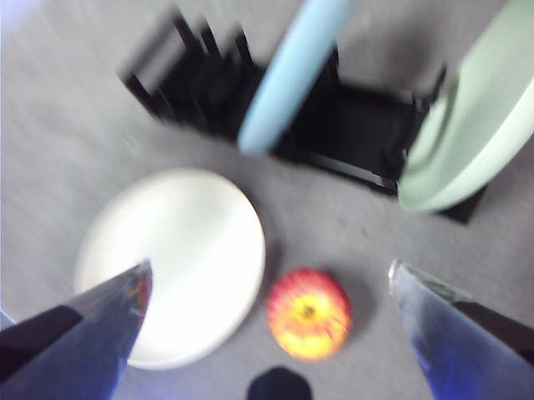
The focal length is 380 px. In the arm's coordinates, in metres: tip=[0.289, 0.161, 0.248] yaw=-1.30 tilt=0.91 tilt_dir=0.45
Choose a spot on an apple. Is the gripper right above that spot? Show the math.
Apple: at (309, 306)
Spot straight below the gripper: (322, 346)
Offset right in the image ≈ -0.007 m
Offset up in the image ≈ 0.029 m
Image right, in the arm's axes = (cos(yaw), sin(yaw)) = (cos(-1.30), sin(-1.30)) = (0.267, -0.964)
Image up, in the arm's axes = (-sin(yaw), cos(yaw)) = (0.964, 0.267)
Move = offset right × image right + offset up × image up = -0.007 × (0.267, -0.964) + 0.029 × (0.964, 0.267) = (0.026, 0.014) m
New position = tip + move = (0.289, 0.161) + (0.026, 0.014) = (0.315, 0.175) m
Length of the move = √(0.026² + 0.014²) = 0.030 m
Lined up (within 0.02 m)? 0.030 ≥ 0.02, so no
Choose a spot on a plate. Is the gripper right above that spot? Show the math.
Plate: at (186, 220)
Spot straight below the gripper: (322, 346)
Offset right in the image ≈ -0.146 m
Offset up in the image ≈ 0.140 m
Image right, in the arm's axes = (cos(yaw), sin(yaw)) = (cos(-1.30), sin(-1.30)) = (0.267, -0.964)
Image up, in the arm's axes = (-sin(yaw), cos(yaw)) = (0.964, 0.267)
Move = offset right × image right + offset up × image up = -0.146 × (0.267, -0.964) + 0.140 × (0.964, 0.267) = (0.096, 0.178) m
New position = tip + move = (0.289, 0.161) + (0.096, 0.178) = (0.385, 0.339) m
Length of the move = √(0.096² + 0.178²) = 0.202 m
Lined up (within 0.02 m)? 0.202 ≥ 0.02, so no
